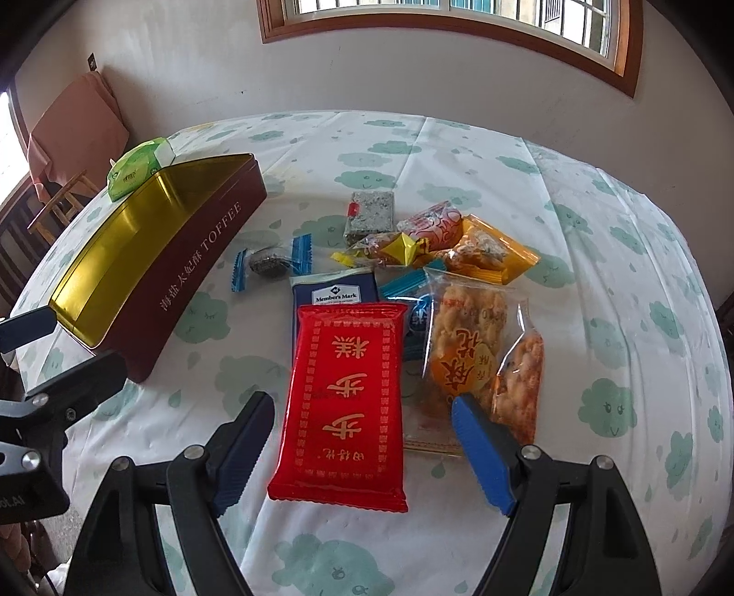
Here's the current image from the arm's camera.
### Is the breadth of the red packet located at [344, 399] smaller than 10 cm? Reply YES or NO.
YES

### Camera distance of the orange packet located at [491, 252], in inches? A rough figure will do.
Its depth is about 6 in.

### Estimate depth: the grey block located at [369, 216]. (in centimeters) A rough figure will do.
Roughly 20 cm from the viewpoint.

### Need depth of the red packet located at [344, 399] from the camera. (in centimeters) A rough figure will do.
12 cm.

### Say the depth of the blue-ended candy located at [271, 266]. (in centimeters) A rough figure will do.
Maybe 19 cm.

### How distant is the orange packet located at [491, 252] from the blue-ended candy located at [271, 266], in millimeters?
Just about 151 mm.

